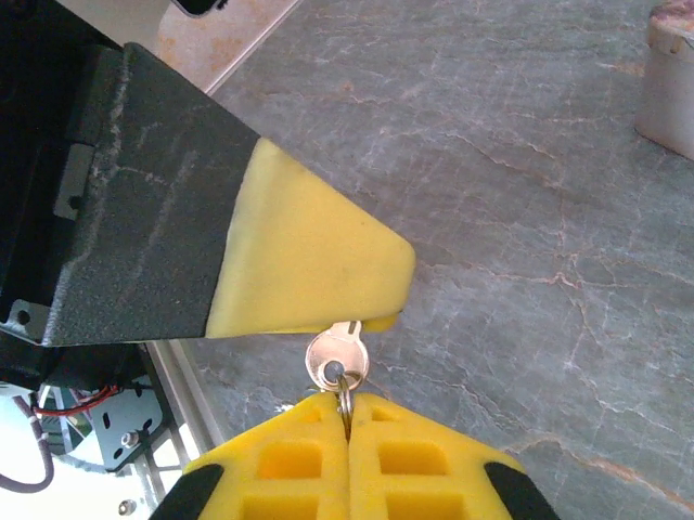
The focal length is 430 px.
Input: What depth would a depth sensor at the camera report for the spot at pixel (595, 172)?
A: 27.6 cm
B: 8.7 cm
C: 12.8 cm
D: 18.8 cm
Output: A: 27.6 cm
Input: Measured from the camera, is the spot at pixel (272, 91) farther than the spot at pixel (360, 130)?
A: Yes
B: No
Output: A: Yes
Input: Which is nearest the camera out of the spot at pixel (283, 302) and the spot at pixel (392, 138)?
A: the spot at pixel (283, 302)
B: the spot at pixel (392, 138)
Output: A: the spot at pixel (283, 302)
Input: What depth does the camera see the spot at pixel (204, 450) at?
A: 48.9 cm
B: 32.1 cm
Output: B: 32.1 cm
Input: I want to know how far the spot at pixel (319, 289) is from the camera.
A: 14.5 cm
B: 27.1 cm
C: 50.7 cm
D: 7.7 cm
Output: D: 7.7 cm
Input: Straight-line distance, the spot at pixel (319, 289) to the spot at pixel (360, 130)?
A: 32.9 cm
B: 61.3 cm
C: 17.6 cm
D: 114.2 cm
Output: A: 32.9 cm
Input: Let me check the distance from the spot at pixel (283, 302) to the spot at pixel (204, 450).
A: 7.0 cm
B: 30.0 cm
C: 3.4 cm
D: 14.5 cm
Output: B: 30.0 cm
